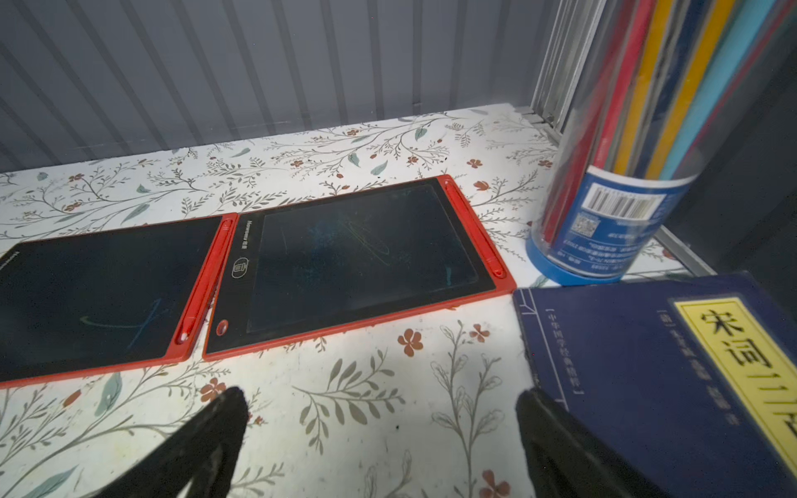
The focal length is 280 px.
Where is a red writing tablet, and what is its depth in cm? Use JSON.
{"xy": [363, 258], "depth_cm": 22.3}
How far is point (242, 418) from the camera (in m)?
0.092
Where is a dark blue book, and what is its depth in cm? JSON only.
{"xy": [625, 367], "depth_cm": 15.0}
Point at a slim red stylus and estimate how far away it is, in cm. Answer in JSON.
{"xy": [474, 228], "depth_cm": 23.8}
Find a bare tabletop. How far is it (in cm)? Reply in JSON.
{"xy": [387, 336], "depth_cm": 18.3}
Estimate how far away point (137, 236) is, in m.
0.257
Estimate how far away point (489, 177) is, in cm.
29.2
